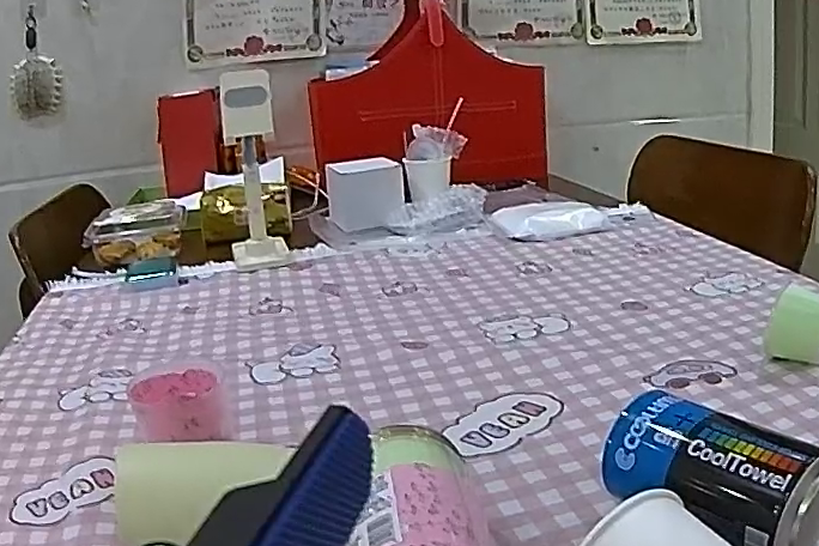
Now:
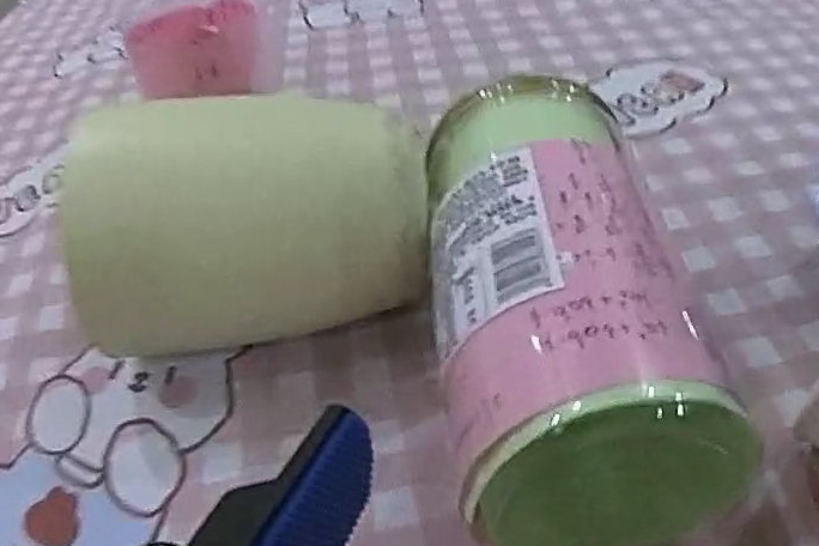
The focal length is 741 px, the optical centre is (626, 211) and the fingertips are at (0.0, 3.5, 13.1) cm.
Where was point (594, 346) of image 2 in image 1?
out of view
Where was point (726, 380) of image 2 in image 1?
out of view
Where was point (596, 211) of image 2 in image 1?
[424, 502]
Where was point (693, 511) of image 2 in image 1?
out of view
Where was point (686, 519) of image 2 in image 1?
out of view
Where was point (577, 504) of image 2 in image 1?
out of view
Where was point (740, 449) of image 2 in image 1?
out of view
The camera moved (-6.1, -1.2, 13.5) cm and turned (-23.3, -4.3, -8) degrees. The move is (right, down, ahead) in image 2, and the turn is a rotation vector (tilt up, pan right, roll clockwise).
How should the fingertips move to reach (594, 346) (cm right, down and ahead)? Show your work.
Same point in image 1: out of view, so can't triangulate
Depth ≈ 14.0 cm
Right of the camera = (x - centre x) · depth / focal length = (594 - 626) · 14.0 / 741 = -0.6 cm
Down from the camera = (y - centre y) · depth / focal length = (346 - 211) · 14.0 / 741 = 2.6 cm
From the fingertips = (right, down, depth) - fingertips = (-0.6, 2.6, 14.0) - (0.0, 3.5, 13.1) = (-0.6, -0.9, 0.9) cm
Would closing now pinch that exact spot? maybe
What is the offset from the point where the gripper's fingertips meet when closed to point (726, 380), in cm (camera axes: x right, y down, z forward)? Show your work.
Same point in image 1: out of view, so can't triangulate
Depth ≈ 14.5 cm
Right of the camera = (x - centre x) · depth / focal length = (726 - 626) · 14.5 / 741 = 2.0 cm
Down from the camera = (y - centre y) · depth / focal length = (380 - 211) · 14.5 / 741 = 3.3 cm
From the fingertips = (right, down, depth) - fingertips = (2.0, 3.3, 14.5) - (0.0, 3.5, 13.1) = (2.0, -0.2, 1.4) cm
Would closing now pinch that exact spot? maybe
